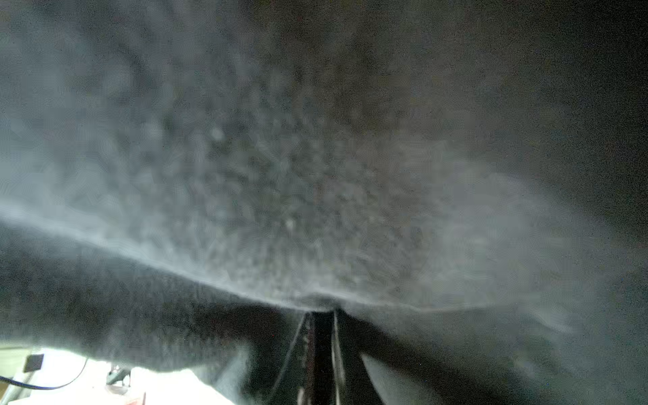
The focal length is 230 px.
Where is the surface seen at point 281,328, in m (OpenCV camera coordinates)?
(-0.017, 0.054, 0.100)

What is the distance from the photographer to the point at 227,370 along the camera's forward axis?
0.104 metres

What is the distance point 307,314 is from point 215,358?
1.80 inches

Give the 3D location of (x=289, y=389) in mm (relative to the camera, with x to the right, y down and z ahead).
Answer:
(-8, 47, 59)

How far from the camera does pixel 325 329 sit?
90mm

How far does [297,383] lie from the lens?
60 millimetres

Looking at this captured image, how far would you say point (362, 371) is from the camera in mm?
64

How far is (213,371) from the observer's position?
104 mm

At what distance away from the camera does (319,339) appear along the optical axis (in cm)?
8.7

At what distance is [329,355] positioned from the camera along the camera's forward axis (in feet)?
0.280

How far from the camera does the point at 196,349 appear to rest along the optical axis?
0.093 meters

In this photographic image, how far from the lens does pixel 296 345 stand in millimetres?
74

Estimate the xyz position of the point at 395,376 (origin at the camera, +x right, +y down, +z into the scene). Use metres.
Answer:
(0.028, 0.063, 0.085)
